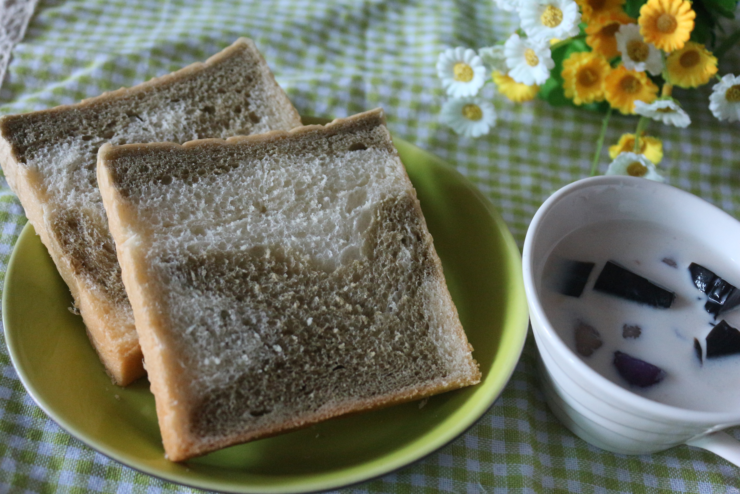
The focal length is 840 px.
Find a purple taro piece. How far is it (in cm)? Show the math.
Position in the image: (637, 370)
Edges: (614, 360), (661, 380)
Size in the image = sqrt((661 - 614)**2 + (380 - 360)**2) = 51 px
True size ~ 1.5 cm
Depth = focal length * true size / size in the image = 840 * 1.5 / 51 = 24.7 cm
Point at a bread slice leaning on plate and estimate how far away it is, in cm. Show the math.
Position in the image: (278, 281)
Edges: (103, 201), (476, 363)
Size in the image = sqrt((476 - 103)**2 + (363 - 201)**2) = 407 px
True size ~ 12.9 cm
Depth = focal length * true size / size in the image = 840 * 12.9 / 407 = 26.6 cm
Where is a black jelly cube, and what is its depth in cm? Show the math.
Position in the image: (632, 286)
Edges: (599, 275), (672, 301)
Size in the image = sqrt((672 - 599)**2 + (301 - 275)**2) = 77 px
True size ~ 2.5 cm
Depth = focal length * true size / size in the image = 840 * 2.5 / 77 = 27.3 cm
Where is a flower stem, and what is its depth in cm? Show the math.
Position in the image: (600, 142)
Edges: (592, 176), (610, 106)
Size in the image = sqrt((610 - 592)**2 + (176 - 106)**2) = 72 px
True size ~ 3.0 cm
Depth = focal length * true size / size in the image = 840 * 3.0 / 72 = 35.0 cm
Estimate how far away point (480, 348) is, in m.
0.28
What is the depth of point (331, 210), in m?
0.28
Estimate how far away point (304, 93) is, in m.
0.38
